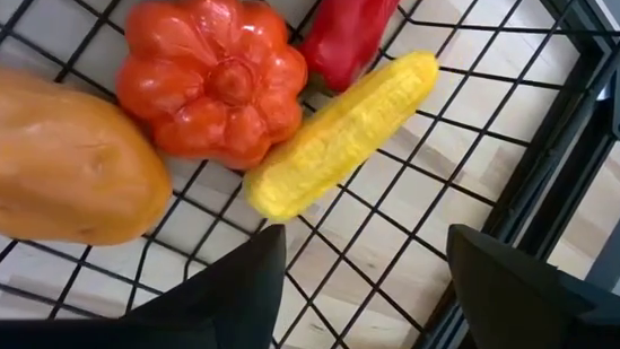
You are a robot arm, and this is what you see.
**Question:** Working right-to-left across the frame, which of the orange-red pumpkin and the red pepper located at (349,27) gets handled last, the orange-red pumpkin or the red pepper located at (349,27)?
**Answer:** The orange-red pumpkin.

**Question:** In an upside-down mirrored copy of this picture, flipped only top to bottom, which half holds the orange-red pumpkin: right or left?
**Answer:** Left.

